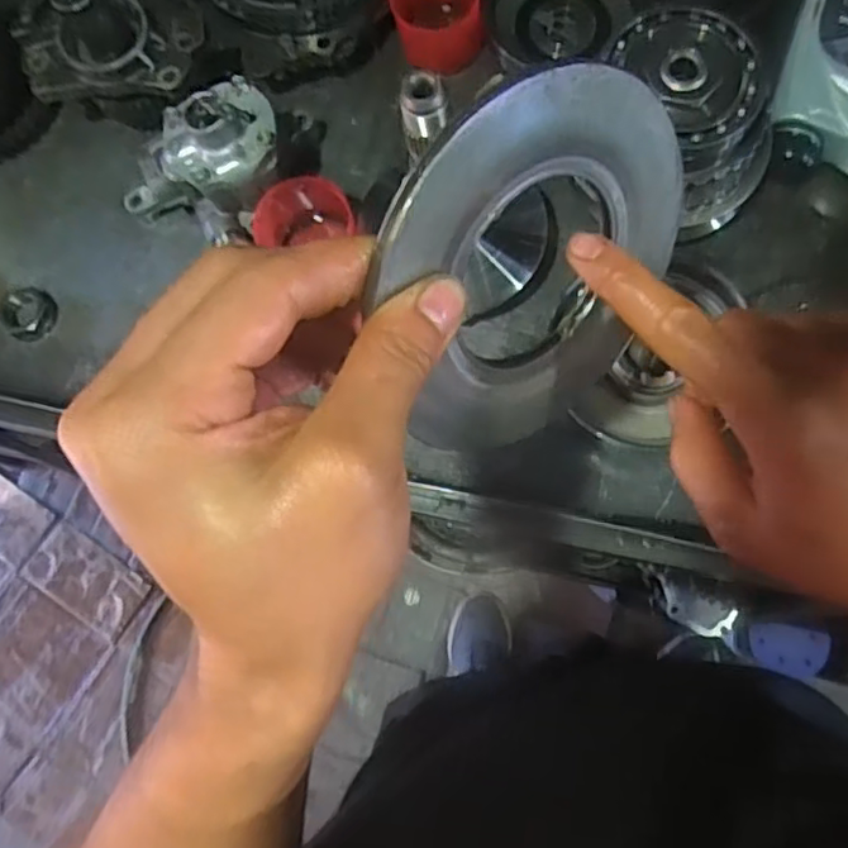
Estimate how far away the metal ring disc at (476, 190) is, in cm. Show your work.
Edges: (626, 72), (421, 443)
Real size ≈ 13.6 cm
Apparent size = √((626 − 421)² + (443 − 72)²) = 424 px
Focal length ≈ 760 px
Distance = focal length × real size ÷ apparent size = 760 × 13.6 ÷ 424 = 24.4 cm
